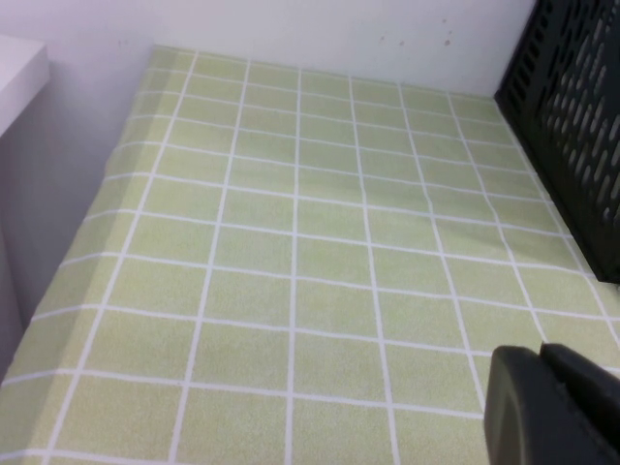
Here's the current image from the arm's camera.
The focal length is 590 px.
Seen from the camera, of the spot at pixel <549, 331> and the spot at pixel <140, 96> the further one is the spot at pixel <140, 96>.
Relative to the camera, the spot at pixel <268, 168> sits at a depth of 44.8cm.
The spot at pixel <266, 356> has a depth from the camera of 30.4cm.
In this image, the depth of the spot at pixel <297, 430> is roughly 27.4cm.
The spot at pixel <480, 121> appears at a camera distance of 57.8cm.
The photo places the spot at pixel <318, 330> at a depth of 32.4cm.
